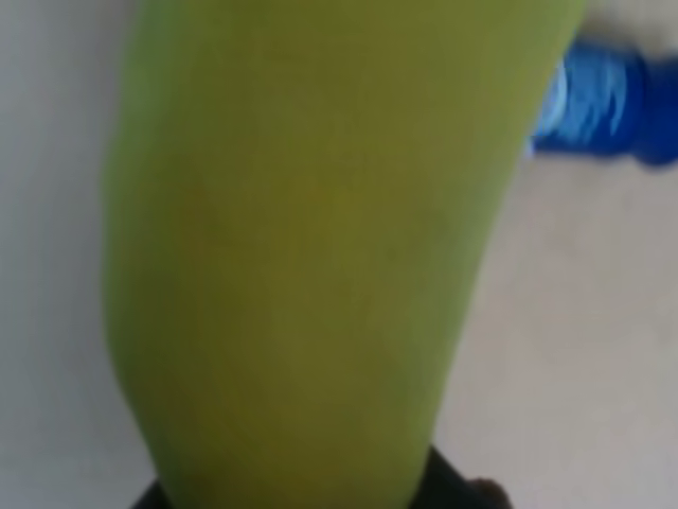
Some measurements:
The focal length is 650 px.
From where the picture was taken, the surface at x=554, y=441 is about 0.33 meters away.
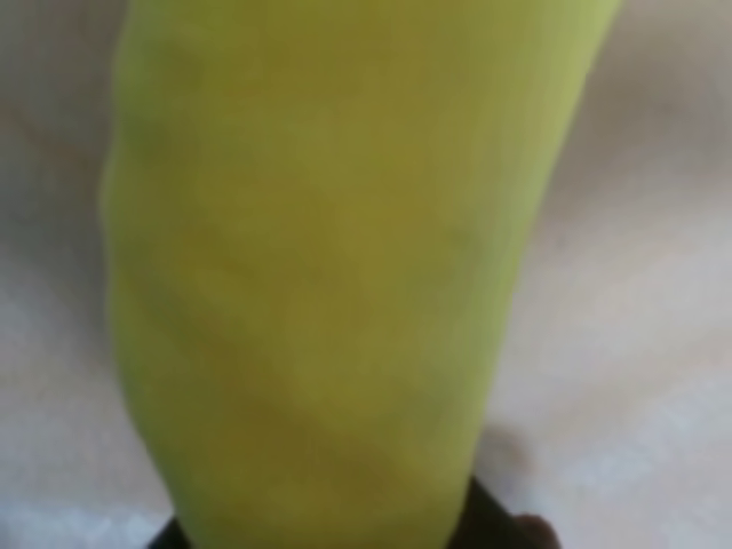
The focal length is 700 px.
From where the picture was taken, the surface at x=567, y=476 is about 0.14 meters away.
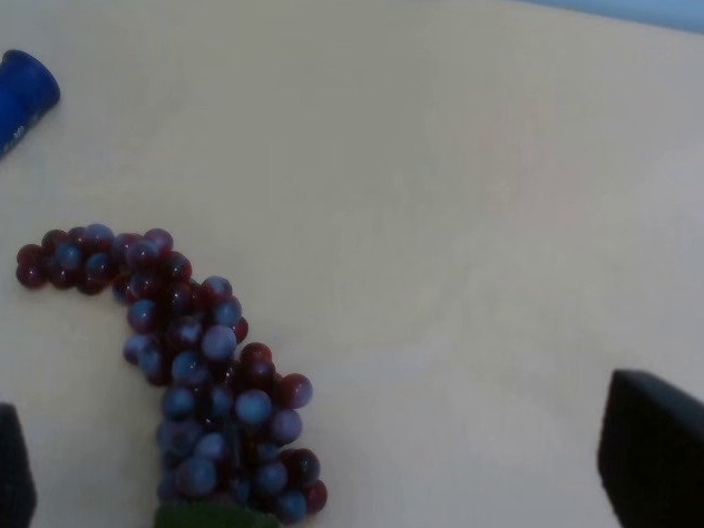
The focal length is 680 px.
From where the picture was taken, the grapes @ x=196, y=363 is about 0.35 meters away.
